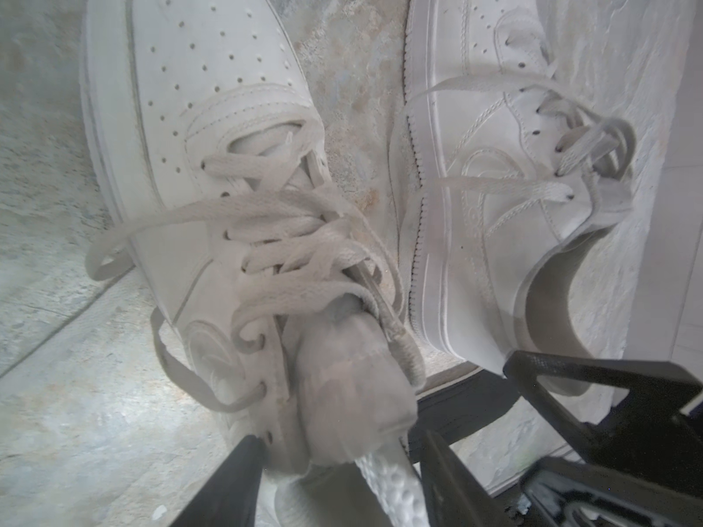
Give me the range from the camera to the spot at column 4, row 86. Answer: roughly 4.7 inches
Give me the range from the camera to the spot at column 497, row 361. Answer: roughly 7.7 inches
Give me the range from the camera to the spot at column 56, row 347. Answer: roughly 5.4 inches
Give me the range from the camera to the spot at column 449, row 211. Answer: roughly 7.7 inches
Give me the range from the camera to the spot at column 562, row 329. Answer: roughly 7.8 inches
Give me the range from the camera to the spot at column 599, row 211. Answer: roughly 5.7 inches
